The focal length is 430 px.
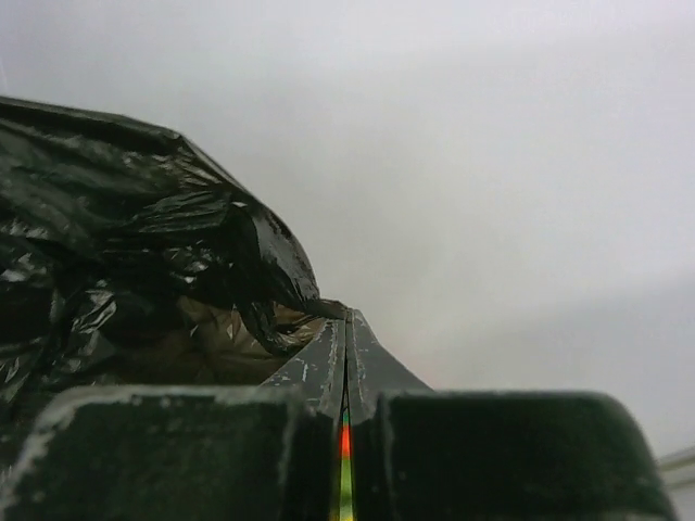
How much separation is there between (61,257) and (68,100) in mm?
455

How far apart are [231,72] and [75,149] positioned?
29.9 centimetres

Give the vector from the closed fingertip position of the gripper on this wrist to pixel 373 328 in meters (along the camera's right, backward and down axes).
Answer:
(0.031, -0.436, 0.067)

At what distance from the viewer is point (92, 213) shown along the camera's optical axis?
17.2cm

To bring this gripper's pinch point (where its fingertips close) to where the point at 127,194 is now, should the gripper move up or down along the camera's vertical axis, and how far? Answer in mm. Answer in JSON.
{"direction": "up", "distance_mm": 48}

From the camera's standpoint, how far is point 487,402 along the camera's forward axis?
34mm

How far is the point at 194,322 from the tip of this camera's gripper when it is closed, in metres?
0.065

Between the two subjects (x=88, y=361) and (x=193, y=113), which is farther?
(x=193, y=113)

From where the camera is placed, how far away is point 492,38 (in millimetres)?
347

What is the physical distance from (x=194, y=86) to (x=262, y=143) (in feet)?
0.300

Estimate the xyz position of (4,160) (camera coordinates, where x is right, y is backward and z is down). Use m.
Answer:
(-0.140, -0.170, -0.042)

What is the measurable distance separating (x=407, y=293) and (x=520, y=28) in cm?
30.2

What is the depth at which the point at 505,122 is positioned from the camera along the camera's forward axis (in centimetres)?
38.0

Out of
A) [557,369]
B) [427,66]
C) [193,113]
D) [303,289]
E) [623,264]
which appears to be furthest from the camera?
[557,369]

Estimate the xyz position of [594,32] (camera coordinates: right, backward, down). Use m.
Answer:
(0.189, -0.326, -0.181)

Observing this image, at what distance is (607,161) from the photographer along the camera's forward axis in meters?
0.372

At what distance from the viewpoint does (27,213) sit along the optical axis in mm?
170

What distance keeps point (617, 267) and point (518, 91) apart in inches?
8.03

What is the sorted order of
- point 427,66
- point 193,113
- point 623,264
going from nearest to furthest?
point 427,66 < point 623,264 < point 193,113

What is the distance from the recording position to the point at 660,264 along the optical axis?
408 millimetres

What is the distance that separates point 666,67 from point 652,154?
2.71 inches

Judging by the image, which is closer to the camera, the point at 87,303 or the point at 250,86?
the point at 87,303

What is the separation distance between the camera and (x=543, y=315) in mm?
482

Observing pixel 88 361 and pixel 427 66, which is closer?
pixel 88 361

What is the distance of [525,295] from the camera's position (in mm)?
475

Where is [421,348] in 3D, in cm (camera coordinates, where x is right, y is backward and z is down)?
(9.5, -57.7, 11.4)

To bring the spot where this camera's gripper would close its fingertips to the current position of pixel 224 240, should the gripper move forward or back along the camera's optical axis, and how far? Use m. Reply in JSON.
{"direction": "forward", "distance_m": 0.019}
